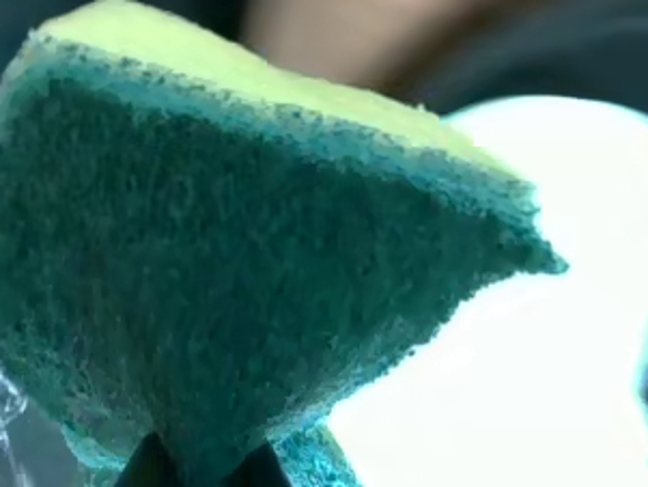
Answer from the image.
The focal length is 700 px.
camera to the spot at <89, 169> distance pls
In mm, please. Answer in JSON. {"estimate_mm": 70}
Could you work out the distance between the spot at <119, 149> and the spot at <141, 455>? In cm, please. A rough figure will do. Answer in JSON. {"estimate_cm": 4}
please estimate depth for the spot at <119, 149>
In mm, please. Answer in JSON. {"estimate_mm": 69}
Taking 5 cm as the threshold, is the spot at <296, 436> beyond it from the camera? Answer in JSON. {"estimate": true}
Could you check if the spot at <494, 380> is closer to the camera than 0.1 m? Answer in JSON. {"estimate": false}
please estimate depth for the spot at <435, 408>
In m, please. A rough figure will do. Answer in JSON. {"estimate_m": 0.28}
